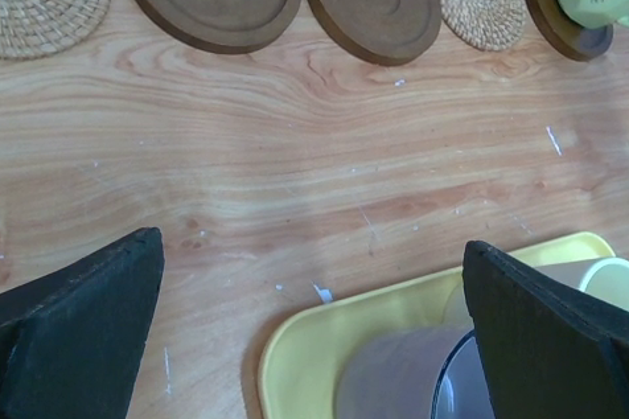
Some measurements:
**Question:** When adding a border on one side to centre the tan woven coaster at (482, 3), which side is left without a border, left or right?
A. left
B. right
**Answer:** A

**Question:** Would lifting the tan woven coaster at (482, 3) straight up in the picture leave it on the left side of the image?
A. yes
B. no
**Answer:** B

